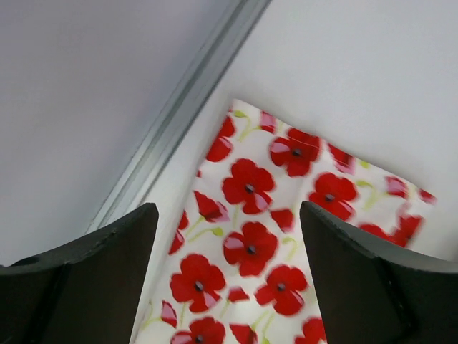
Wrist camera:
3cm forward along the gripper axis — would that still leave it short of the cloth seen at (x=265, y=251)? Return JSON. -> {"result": true}
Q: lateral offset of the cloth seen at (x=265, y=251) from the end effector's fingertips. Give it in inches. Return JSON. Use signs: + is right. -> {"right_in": 1.6}
